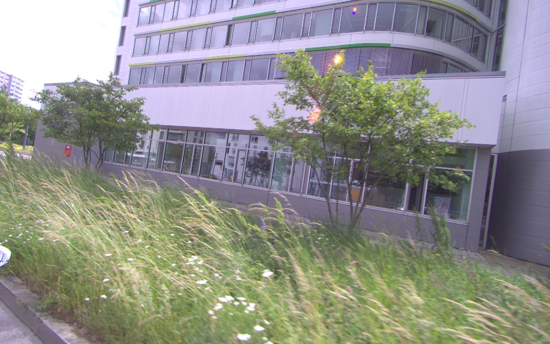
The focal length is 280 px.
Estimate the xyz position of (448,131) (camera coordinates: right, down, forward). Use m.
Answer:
(2.81, -0.76, 4.61)

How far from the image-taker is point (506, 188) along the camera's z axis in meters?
10.7

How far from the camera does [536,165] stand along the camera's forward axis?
9762 mm

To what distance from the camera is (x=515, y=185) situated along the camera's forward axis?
1032cm

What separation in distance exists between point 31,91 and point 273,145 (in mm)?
7540

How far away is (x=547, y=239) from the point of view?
9278mm

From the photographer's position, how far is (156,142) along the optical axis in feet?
59.4

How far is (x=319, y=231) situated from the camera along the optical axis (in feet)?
17.2

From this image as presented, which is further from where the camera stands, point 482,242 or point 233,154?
point 233,154

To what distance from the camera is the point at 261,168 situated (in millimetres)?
21546

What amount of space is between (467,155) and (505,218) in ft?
8.97

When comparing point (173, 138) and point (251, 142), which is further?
point (173, 138)

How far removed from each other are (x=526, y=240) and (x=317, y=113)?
9.44m

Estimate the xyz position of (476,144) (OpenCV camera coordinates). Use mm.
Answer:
(6830, -1149, 9638)

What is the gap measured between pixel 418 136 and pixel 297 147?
2.15 meters

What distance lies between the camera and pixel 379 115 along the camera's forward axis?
4.57 m

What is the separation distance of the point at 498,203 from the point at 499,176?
3.35 feet

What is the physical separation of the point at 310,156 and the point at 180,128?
44.4 ft

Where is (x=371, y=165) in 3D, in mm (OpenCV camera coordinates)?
(1840, -264, 5441)

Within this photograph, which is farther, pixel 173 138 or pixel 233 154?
pixel 173 138

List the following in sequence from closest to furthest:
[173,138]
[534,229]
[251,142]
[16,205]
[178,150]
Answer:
[16,205]
[534,229]
[251,142]
[173,138]
[178,150]

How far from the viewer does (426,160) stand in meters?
5.82

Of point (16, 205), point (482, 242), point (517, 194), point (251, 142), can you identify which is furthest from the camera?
point (251, 142)
